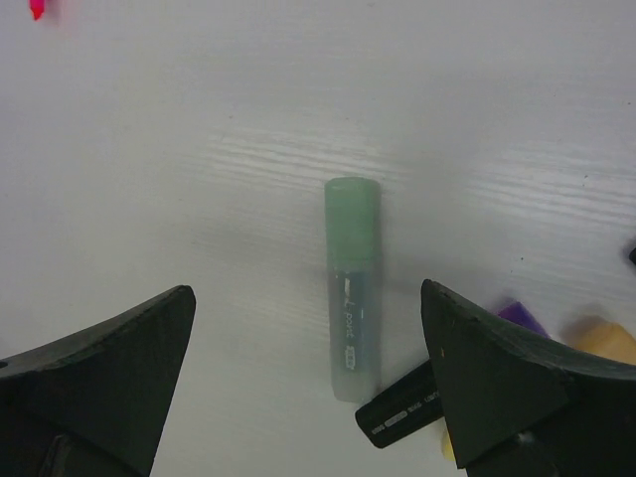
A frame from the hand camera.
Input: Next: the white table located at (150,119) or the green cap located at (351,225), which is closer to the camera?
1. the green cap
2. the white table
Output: 1
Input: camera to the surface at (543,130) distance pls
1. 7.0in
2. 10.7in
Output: 1
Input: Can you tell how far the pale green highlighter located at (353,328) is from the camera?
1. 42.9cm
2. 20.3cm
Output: 2
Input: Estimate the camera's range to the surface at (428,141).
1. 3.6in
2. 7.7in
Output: 2
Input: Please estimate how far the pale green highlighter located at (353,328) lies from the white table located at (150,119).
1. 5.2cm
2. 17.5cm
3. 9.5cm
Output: 2
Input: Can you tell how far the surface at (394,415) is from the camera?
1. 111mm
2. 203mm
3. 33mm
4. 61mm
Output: 2
